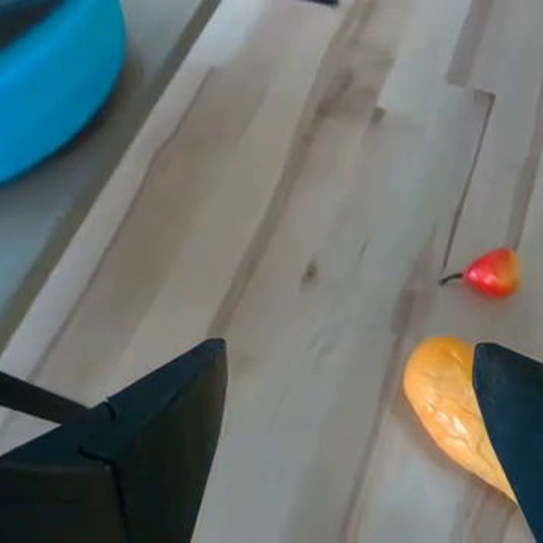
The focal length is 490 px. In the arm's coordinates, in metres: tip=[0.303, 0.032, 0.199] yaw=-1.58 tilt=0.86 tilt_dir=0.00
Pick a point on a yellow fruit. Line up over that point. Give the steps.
Yellow fruit: at (462, 415)
Where the gripper would land: (327, 474)
Error right in the picture ≈ 0.066 m
Error up in the picture ≈ 0.021 m
Picture right, in the arm's axes = (cos(yaw), sin(yaw)) = (cos(-1.58), sin(-1.58)) = (-0.009, -1.000)
Picture up, in the arm's axes = (-sin(yaw), cos(yaw)) = (1.000, -0.009)
Move = error right * picture right + error up * picture up = 0.066 * (-0.009, -1.000) + 0.021 * (1.000, -0.009) = (0.020, -0.066) m
Goal = tip + move = (0.303, 0.032) + (0.020, -0.066) = (0.323, -0.034) m
Distance to move = sqrt(0.020^2 + (-0.066)^2) = 0.069 m
Lined up already (within 0.02 m)? 0.069 >= 0.02, so no
